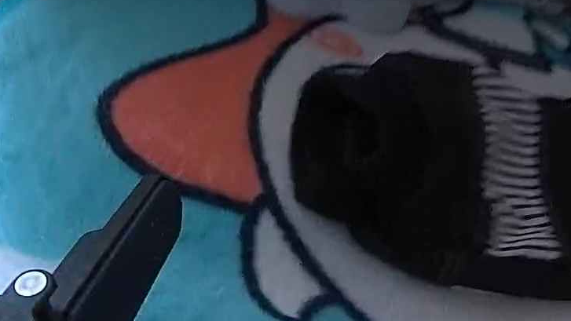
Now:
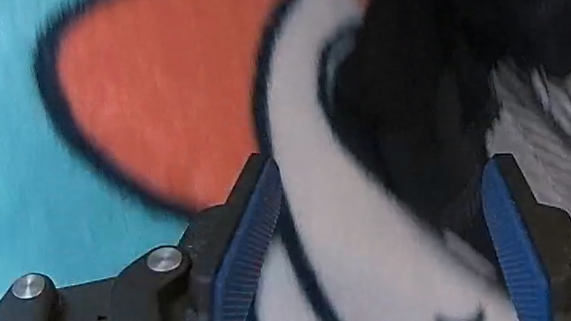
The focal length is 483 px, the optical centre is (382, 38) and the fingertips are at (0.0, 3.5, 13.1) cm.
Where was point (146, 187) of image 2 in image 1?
[171, 175]
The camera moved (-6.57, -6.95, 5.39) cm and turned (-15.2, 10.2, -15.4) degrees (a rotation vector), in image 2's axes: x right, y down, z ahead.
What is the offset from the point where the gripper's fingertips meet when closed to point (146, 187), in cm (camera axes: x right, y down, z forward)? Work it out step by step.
Match in image 1: (171, 175)
Lens distortion: large, but it mostly cancels out here
Corrected for the turn = (171, 175) rotated by (15.2, -10.2, 15.4) degrees = (52, -25)
Parallax in y = -25 - 187 = -212 px
Pixels from centre = -25 - 38 = -63 px
Depth = (focal length × move down - pixels from centre × move ahead) / parallax = (483 × (-6.95) - (-63) × 5.39) / (-212) = (-3356.85 - (-339.57)) / (-212) = -3017.28 / (-212) = 14.2 cm
Right of the camera ≈ -7.9 cm
Down from the camera ≈ 5.0 cm
Offset = (right, down, depth) - fingertips = (-7.9, 5.0, 14.2) - (0.0, 3.5, 13.1) = (-7.9, 1.5, 1.1) cm
If I closed now, would that point be between the fingertips? no
